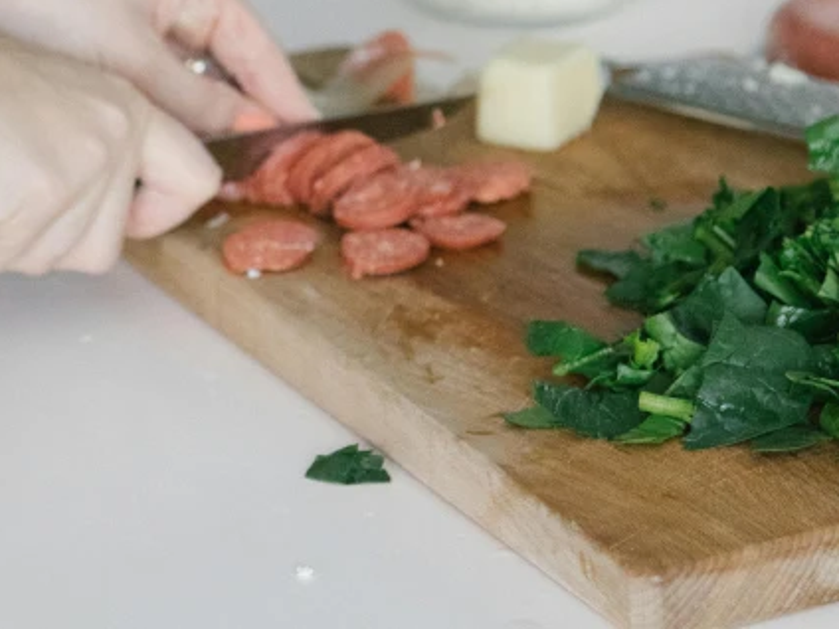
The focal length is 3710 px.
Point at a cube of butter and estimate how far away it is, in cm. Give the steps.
Location: (539, 93)
Edges: (477, 123), (600, 66)
Apparent size = √((600 - 477)² + (123 - 66)²) = 136 px
Actual size ≈ 5.8 cm
Depth = focal length × actual size / apparent size = 3710 × 5.8 / 136 = 158.2 cm
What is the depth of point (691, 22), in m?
1.794
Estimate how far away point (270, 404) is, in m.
1.448
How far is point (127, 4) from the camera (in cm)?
159.6
